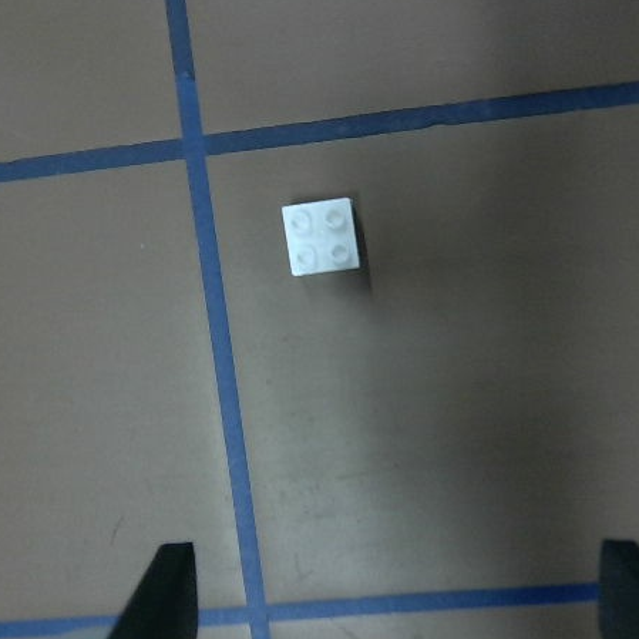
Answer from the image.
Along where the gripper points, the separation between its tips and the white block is 15.9 cm.
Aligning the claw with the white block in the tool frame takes 2.6 cm to the left and 7.3 cm up.
